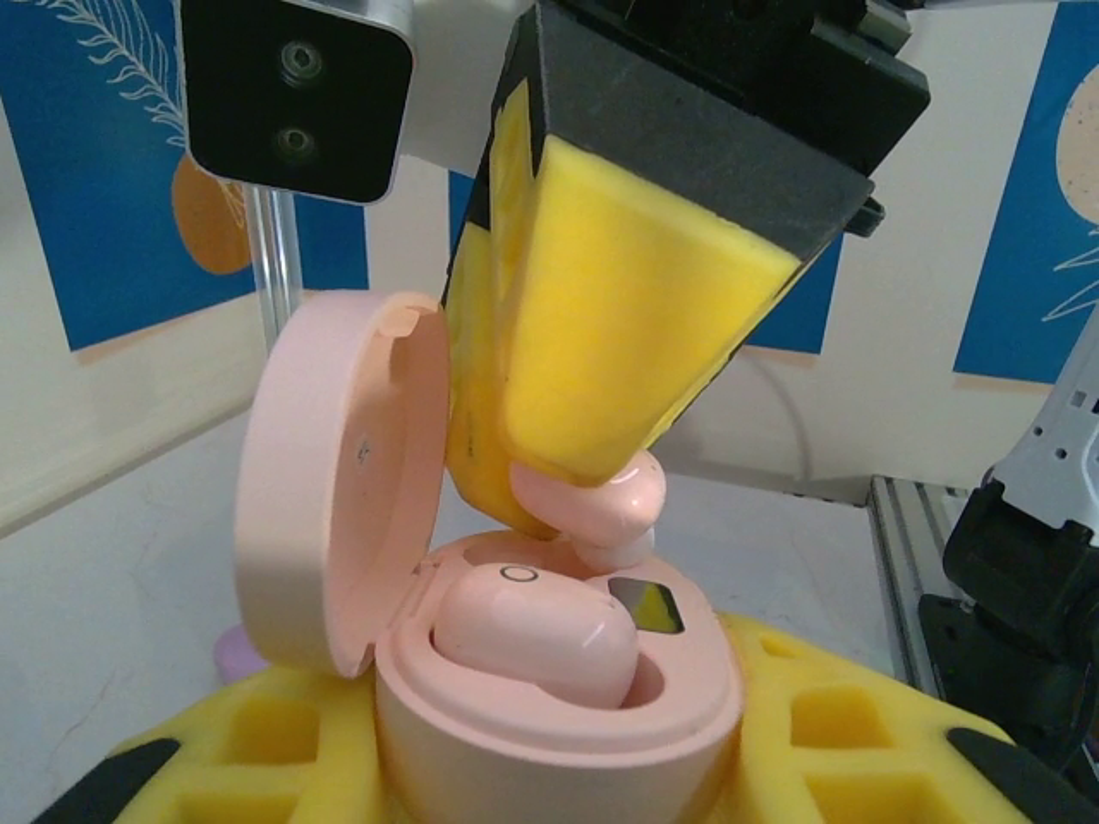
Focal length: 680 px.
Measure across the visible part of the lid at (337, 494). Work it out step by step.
True size ≈ 3.4 cm
Edges: (309, 665), (371, 293)
Size in the image = sqrt((371 - 309)^2 + (665 - 293)^2) = 377 px
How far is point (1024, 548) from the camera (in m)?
0.36
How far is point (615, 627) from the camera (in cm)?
6.6
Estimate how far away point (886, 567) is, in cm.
56.5
